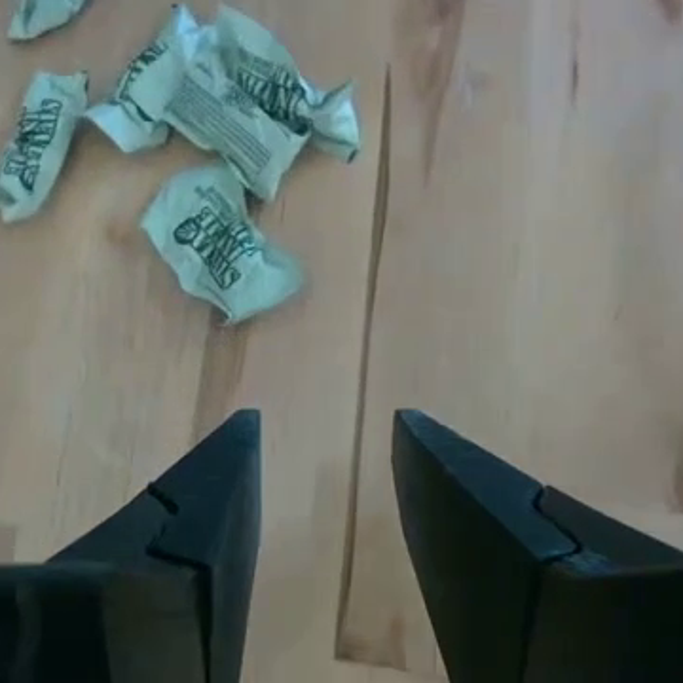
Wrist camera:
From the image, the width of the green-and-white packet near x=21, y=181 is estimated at 1.7cm.
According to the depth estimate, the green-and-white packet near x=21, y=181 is 18.4cm from the camera.
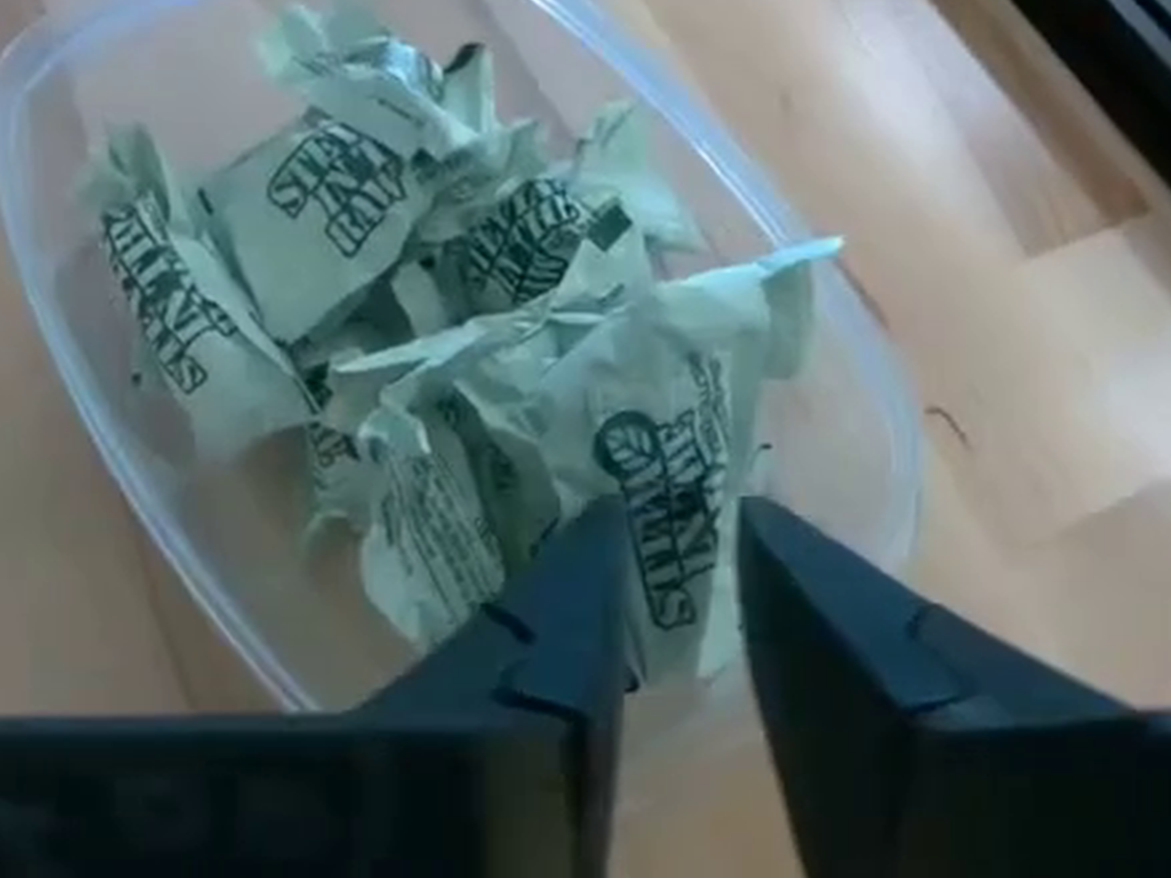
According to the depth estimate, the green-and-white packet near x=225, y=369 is 12.6cm from the camera.
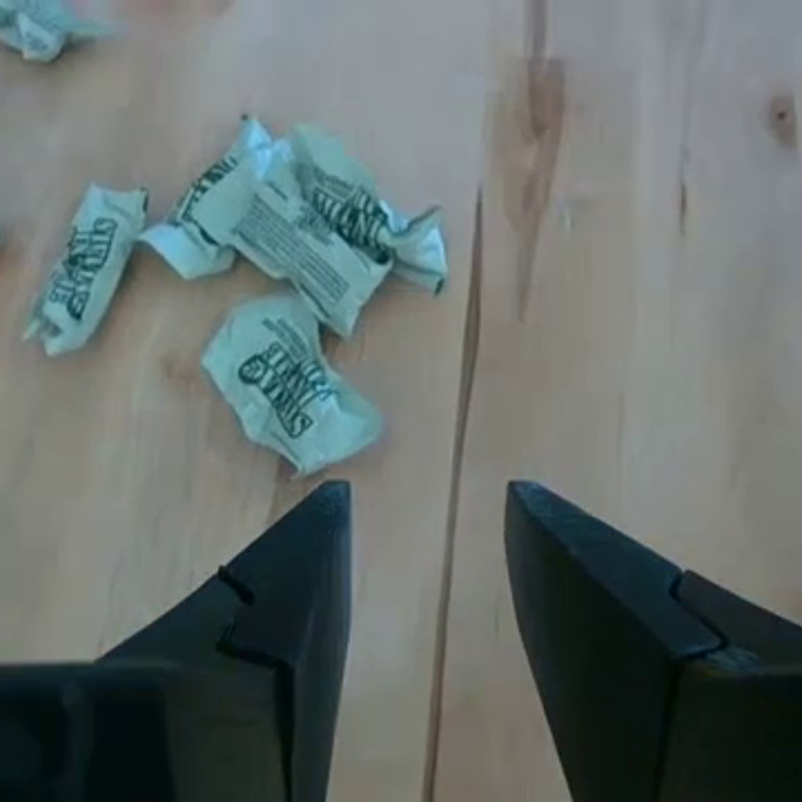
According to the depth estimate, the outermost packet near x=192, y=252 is 19.6cm from the camera.
